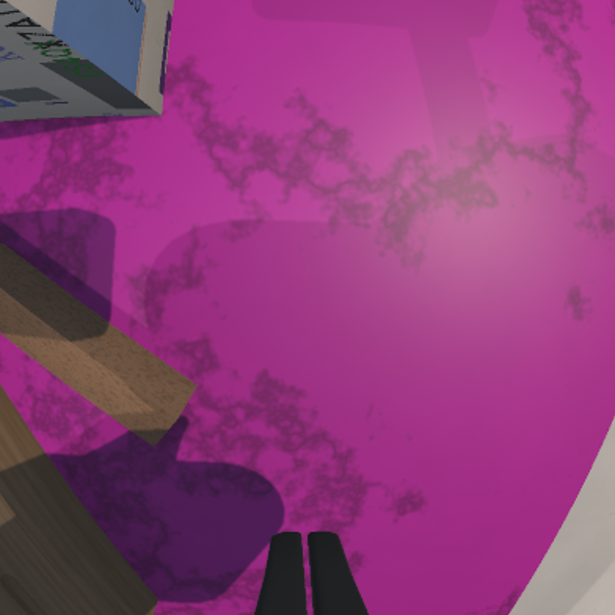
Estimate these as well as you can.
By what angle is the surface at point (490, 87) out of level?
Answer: approx. 0°
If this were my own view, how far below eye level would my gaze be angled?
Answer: approx. 81°
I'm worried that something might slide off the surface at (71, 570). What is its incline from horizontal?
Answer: approx. 89°
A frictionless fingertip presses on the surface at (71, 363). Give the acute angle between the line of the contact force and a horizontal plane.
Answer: approx. 43°
